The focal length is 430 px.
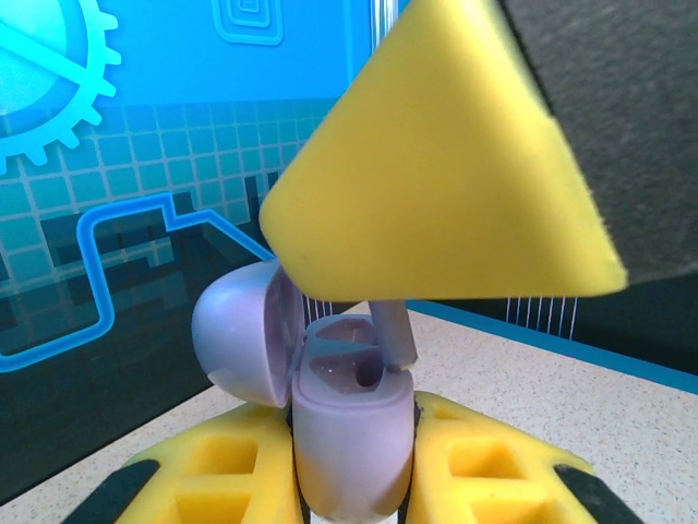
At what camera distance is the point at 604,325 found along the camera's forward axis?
2.215ft

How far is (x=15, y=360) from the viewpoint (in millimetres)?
452

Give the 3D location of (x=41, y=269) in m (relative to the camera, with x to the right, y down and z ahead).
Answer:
(-0.333, 0.008, 0.456)

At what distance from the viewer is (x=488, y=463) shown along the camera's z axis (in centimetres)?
6.7

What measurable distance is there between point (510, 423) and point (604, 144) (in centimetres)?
56.6

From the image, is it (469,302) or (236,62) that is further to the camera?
(469,302)

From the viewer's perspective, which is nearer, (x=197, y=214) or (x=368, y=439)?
(x=368, y=439)

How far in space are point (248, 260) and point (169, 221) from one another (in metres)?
0.141

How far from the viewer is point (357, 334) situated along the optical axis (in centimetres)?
8.2

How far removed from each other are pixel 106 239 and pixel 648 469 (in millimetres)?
660

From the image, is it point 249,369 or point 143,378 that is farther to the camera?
point 143,378

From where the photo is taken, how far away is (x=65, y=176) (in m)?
0.458

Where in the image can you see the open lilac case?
(349, 430)

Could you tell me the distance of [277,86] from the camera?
64.5 centimetres

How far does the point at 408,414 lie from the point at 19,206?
1.680 ft

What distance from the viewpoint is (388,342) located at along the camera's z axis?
71mm

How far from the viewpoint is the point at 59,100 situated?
0.443m

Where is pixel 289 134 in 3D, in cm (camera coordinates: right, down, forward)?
(-9.5, -20.2, 67.7)
